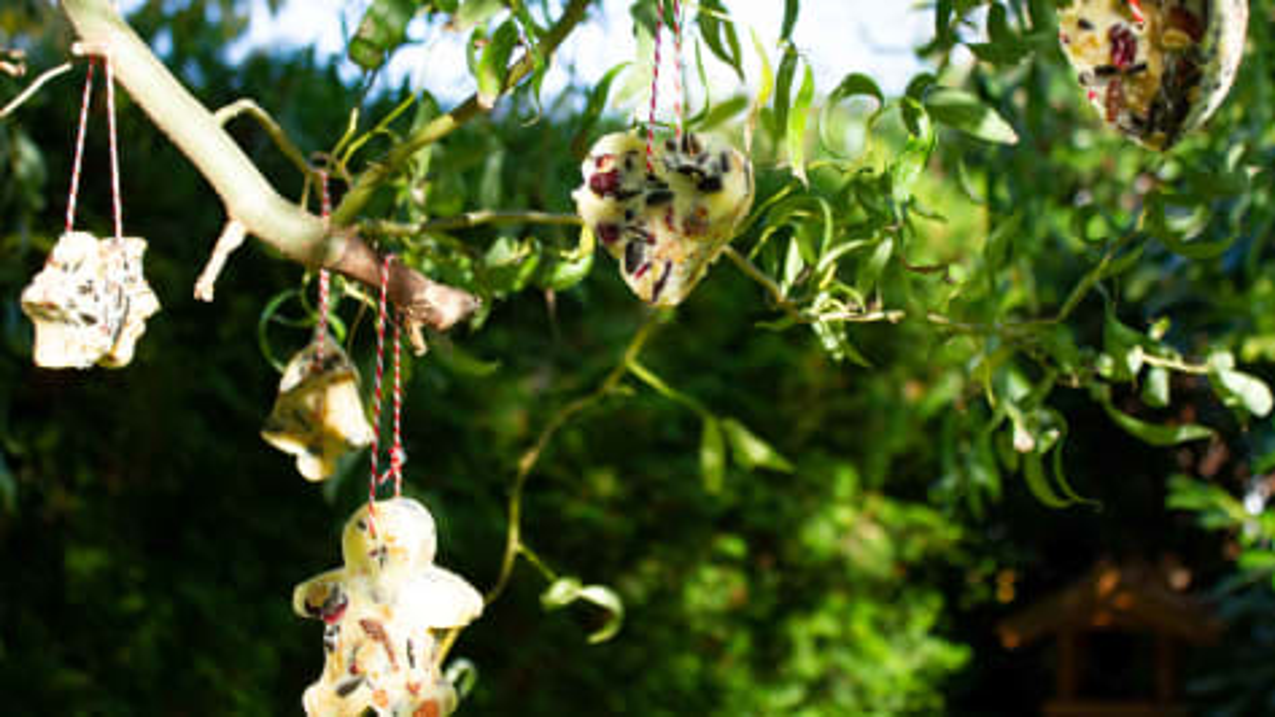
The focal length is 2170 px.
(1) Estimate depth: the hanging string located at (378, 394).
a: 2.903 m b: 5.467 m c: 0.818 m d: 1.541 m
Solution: c: 0.818 m
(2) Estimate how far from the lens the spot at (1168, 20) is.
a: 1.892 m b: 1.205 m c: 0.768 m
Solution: c: 0.768 m
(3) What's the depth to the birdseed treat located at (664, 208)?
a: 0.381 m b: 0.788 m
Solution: b: 0.788 m
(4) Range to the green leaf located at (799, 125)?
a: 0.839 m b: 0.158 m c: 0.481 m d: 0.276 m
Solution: a: 0.839 m
